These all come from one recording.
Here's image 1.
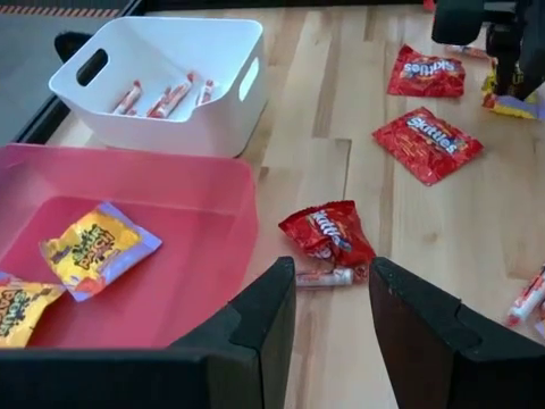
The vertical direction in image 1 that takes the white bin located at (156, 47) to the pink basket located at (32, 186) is down.
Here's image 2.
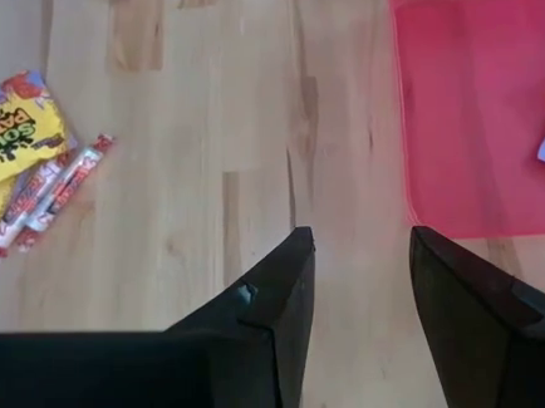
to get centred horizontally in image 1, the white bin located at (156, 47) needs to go right.
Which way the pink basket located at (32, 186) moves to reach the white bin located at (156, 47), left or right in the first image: right.
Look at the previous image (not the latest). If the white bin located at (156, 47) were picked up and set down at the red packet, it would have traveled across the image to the right.
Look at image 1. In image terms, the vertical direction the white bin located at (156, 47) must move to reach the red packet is down.
